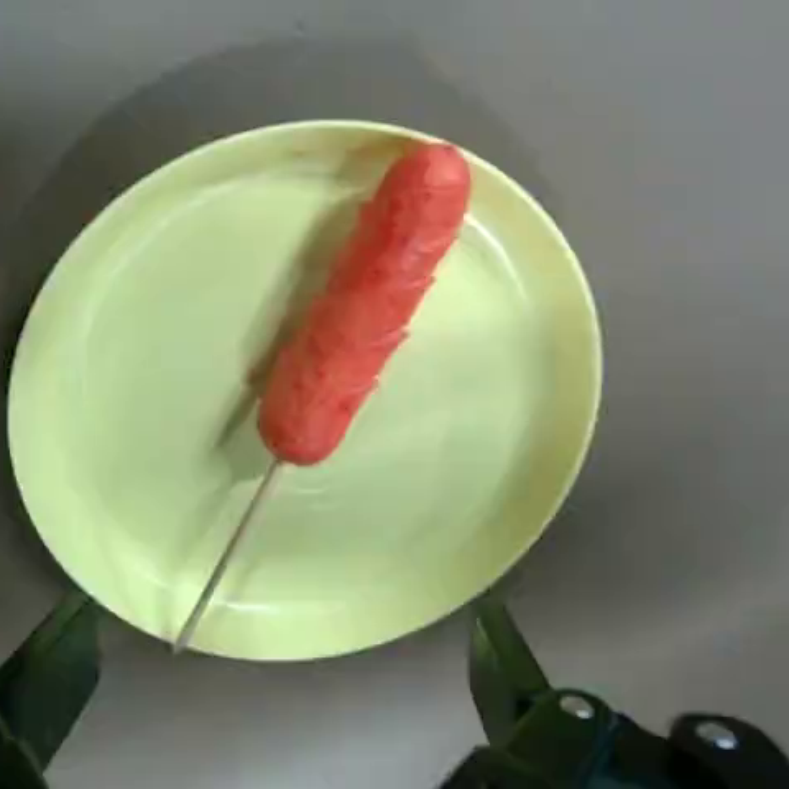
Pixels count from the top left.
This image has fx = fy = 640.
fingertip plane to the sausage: 2.1 centimetres.
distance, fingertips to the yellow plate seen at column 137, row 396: 8.0 centimetres.
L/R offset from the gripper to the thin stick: 2.5 centimetres to the left.
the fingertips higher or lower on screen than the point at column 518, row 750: Higher.
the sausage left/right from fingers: 2.0 centimetres to the right.
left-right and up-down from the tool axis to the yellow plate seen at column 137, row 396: 4.8 centimetres to the left; 4.8 centimetres up.
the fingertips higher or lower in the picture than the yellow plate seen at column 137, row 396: Lower.
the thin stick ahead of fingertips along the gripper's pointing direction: 6.1 centimetres.
